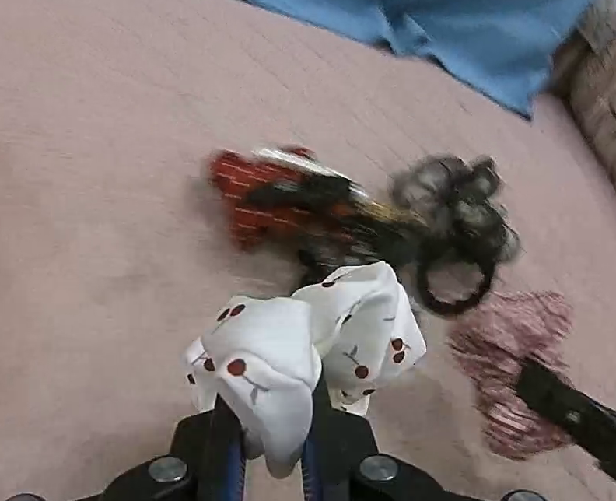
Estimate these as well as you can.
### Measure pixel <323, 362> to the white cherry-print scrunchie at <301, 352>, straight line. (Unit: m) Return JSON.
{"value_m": 0.022}

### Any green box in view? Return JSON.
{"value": false}

